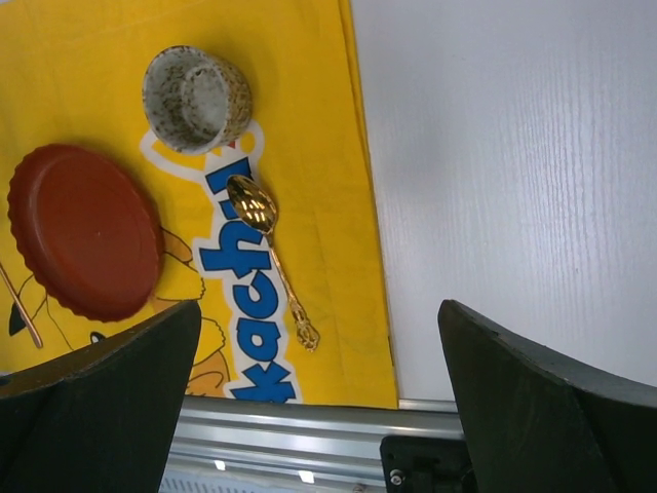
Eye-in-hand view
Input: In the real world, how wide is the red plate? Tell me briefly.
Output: About 6.6in.
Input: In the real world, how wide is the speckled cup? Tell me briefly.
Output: About 3.0in.
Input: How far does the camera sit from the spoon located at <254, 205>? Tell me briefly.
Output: About 12.2in.
